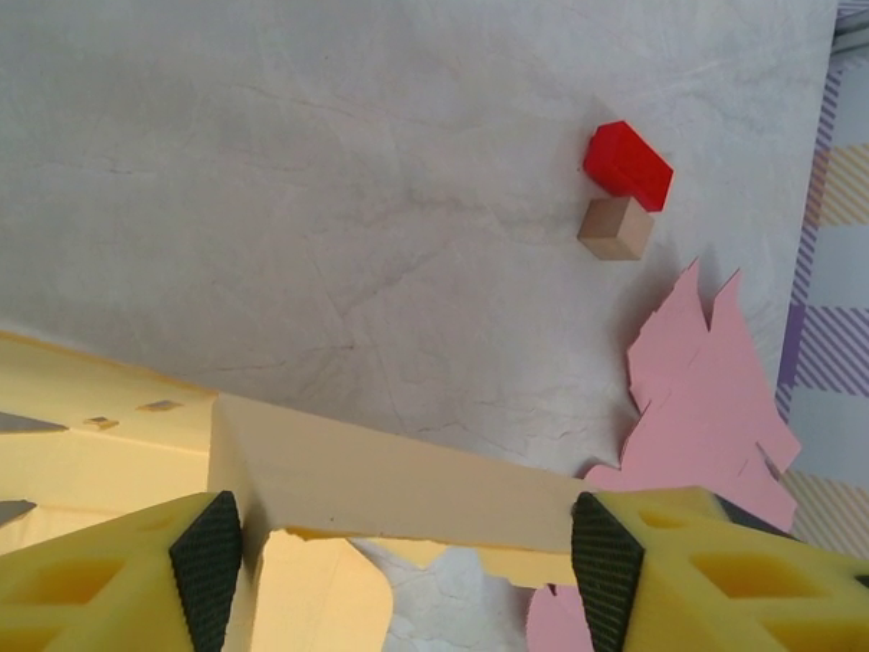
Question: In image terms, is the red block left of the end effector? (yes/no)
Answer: no

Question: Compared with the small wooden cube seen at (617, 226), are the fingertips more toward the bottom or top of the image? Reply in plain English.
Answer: The fingertips are closer to the bottom edge than the small wooden cube seen at (617, 226).

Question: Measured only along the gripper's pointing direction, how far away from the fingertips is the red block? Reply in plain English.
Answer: It's 28.5cm.

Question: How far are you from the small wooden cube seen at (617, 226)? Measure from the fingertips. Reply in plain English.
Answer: Something like 29.6cm.

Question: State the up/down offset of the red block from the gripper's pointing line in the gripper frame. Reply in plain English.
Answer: Estimate: 0.1cm up.

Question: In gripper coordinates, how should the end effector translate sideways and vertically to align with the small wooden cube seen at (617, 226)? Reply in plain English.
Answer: The gripper should go 13.3cm right and 3.4cm down.

